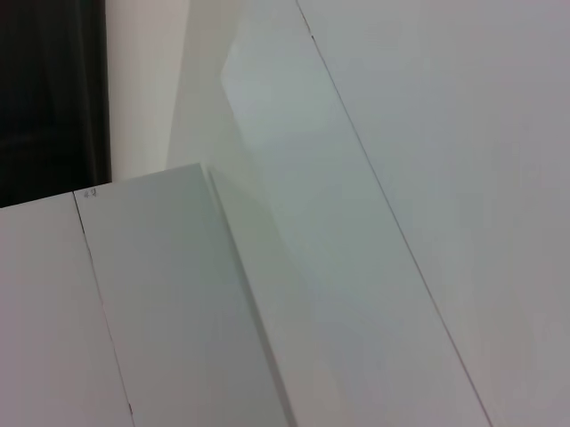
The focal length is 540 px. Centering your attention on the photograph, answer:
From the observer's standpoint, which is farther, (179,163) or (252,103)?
(179,163)

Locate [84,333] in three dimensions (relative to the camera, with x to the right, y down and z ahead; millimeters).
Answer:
(-527, 300, 1388)

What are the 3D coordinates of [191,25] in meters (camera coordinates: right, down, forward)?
(-0.258, -0.492, 1.402)

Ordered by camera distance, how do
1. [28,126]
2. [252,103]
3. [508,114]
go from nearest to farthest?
[508,114] < [252,103] < [28,126]

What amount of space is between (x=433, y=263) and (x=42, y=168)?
387.1 centimetres

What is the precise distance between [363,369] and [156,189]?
0.89 m

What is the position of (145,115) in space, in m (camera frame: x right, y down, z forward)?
(-0.572, -0.397, 2.135)

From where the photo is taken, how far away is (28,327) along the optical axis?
1375 millimetres

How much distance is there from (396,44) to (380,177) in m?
0.17

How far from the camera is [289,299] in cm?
118.8

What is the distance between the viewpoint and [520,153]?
522mm

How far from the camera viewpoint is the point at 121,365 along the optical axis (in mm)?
1371

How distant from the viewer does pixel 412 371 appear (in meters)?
0.77

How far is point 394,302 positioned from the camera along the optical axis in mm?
771

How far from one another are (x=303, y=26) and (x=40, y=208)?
100.0 cm

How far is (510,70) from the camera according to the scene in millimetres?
511

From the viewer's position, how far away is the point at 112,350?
1.38 metres

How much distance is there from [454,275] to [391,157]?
0.17 metres

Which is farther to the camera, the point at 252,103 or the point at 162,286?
the point at 162,286

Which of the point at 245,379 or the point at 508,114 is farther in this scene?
the point at 245,379

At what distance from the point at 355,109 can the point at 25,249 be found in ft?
3.54

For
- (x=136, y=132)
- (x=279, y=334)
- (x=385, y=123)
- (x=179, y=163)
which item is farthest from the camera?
(x=136, y=132)

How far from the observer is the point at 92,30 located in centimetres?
260.6
